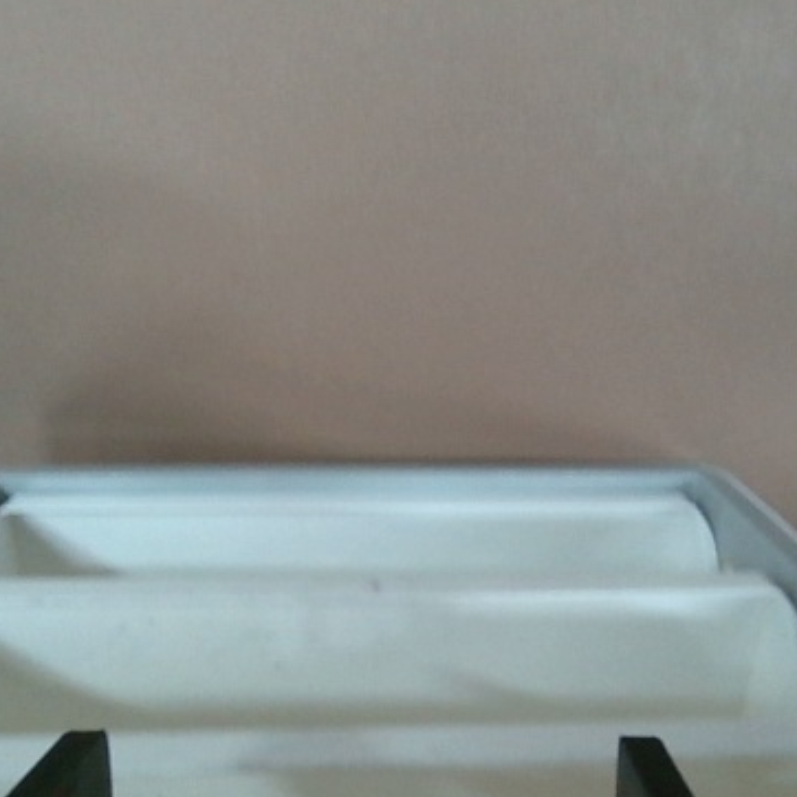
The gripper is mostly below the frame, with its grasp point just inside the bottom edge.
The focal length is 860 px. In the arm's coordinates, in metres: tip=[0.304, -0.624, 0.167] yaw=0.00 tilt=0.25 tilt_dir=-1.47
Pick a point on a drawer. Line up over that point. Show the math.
Drawer: pixel (329, 793)
Where the gripper would land: (369, 741)
Error right in the image ≈ -0.008 m
Error up in the image ≈ -0.011 m
Image right, in the arm's axes = (cos(yaw), sin(yaw)) = (cos(0.00), sin(0.00)) = (1.000, 0.000)
Image up, in the arm's axes = (-sin(yaw), cos(yaw)) = (0.000, 1.000)
Move = error right × image right + error up × image up = -0.008 × (1.000, 0.000) + (-0.011) × (0.000, 1.000) = (-0.008, -0.011) m
Goal = tip + move = (0.304, -0.624) + (-0.008, -0.011) = (0.296, -0.635) m
Length of the move = √((-0.008)² + (-0.011)²) = 0.014 m
Lined up to begin with (within 0.02 m)? 0.014 < 0.02, so yes
